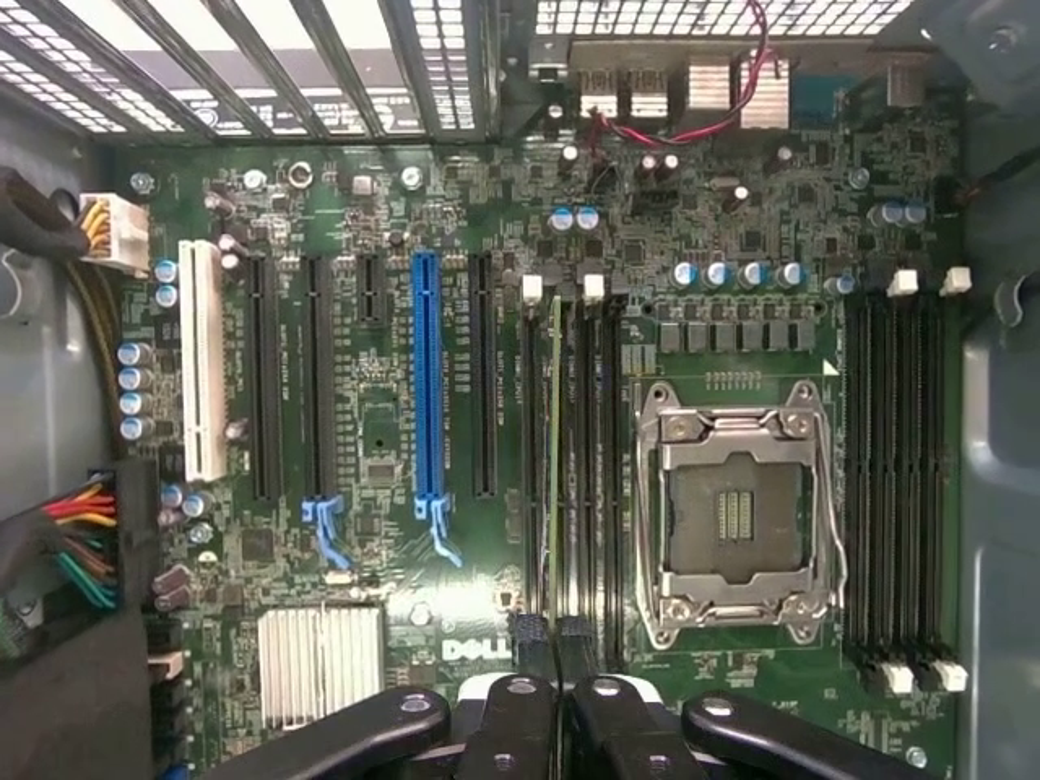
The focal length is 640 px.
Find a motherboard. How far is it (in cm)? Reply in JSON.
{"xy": [564, 377], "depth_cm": 24.3}
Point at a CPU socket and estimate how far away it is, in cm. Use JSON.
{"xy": [738, 540], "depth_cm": 24.6}
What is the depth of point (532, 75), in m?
0.22
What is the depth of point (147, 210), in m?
0.24
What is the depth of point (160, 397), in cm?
24.0
